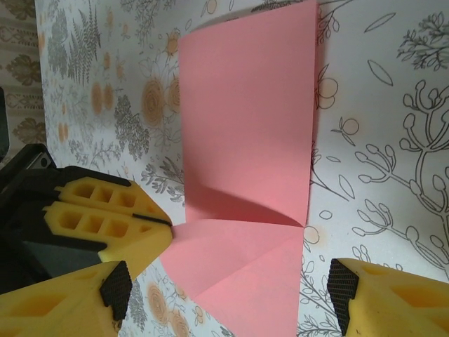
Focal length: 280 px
Operator: How far is it, along the gripper's heading, from the fingertips to the paper at (247, 68)?
Robot: 3.6 inches along the approach axis.
Operator: In the wrist camera, up or down from the end effector centerline, how far is the paper at (247, 68)?
Robot: You need 2.3 inches up.
Operator: How far left or right should I steer the arm to line up with the paper at (247, 68)?
Robot: For the paper at (247, 68): 0.4 inches right.
